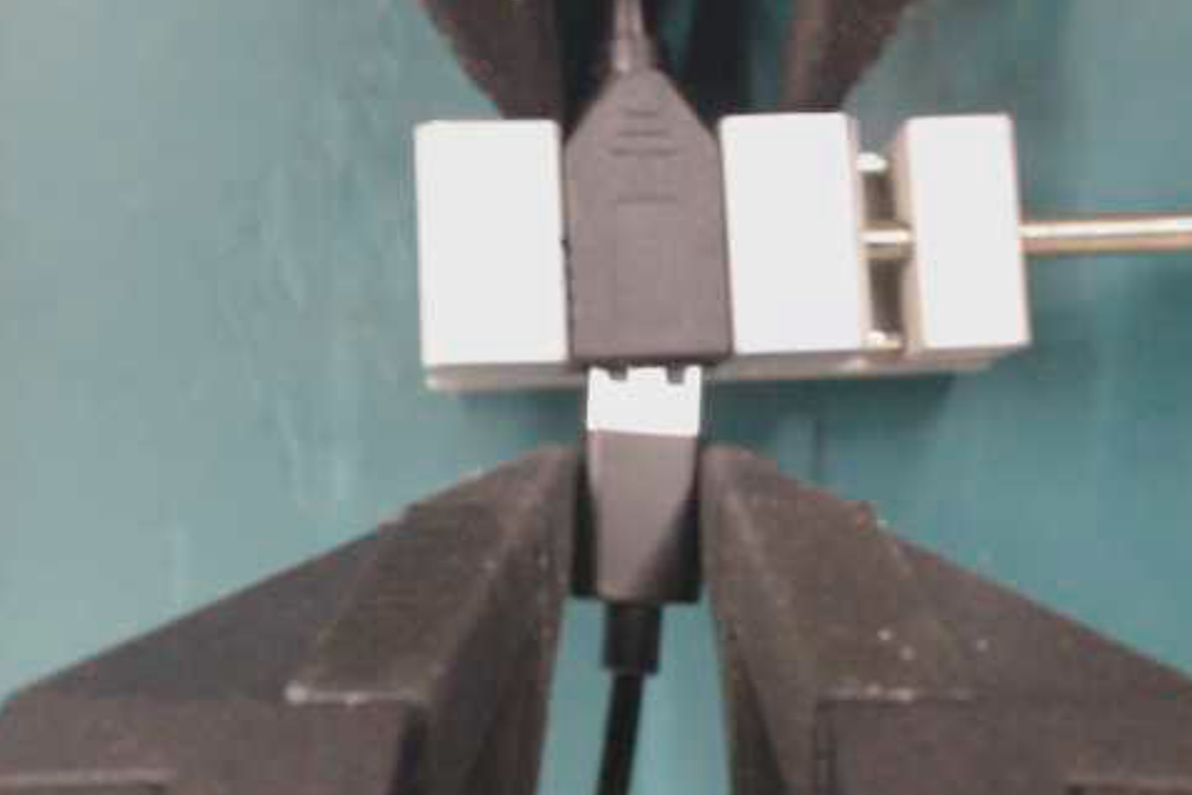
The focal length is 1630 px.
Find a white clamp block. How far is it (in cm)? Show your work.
Position in the image: (953, 166)
Opposite edges: (950, 118), (970, 362)
Apparent size = sqrt((970 - 950)^2 + (362 - 118)^2) = 245 px
Physical size ≈ 2.5 cm
Depth = focal length * physical size / apparent size = 1630 * 2.5 / 245 = 16.6 cm
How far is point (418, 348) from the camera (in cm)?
18.5
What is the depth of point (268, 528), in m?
0.186
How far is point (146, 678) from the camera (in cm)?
9.0
